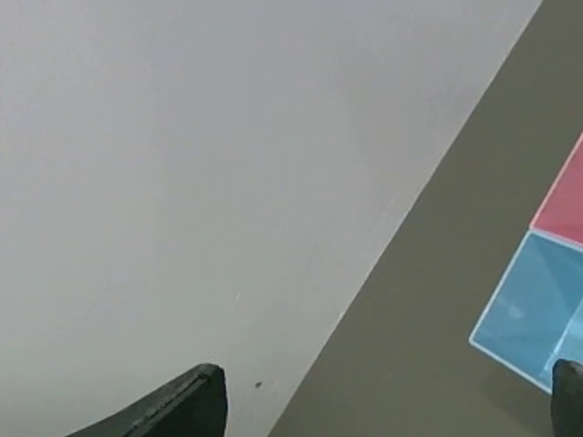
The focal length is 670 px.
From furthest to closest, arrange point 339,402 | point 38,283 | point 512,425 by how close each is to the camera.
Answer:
point 339,402 > point 38,283 > point 512,425

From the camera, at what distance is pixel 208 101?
503 millimetres

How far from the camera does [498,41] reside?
1.903 ft

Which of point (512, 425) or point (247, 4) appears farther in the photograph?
point (247, 4)

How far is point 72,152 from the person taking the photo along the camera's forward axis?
479mm

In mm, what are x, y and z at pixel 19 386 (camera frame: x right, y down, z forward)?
(-200, 126, 509)

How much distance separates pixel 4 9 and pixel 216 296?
9.56 inches

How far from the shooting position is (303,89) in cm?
52.7

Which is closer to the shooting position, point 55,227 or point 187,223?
point 55,227

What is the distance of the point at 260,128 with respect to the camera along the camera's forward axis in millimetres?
523

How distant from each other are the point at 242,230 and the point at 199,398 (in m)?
0.410

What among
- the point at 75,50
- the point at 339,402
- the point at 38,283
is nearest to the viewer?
the point at 75,50

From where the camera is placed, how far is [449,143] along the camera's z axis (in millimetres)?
587

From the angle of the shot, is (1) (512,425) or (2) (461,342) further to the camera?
(2) (461,342)

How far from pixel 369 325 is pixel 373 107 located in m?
0.181

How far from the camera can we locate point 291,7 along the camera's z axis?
508 millimetres

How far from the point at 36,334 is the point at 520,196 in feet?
1.219

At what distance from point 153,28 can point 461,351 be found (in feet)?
1.008

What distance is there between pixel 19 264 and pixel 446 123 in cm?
35.5

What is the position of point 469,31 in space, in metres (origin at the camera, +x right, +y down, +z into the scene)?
(0.152, -0.158, 0.566)

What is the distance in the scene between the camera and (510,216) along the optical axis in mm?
487

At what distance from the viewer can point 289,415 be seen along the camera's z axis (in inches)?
23.07

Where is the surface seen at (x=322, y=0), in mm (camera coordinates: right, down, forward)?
(25, -160, 514)
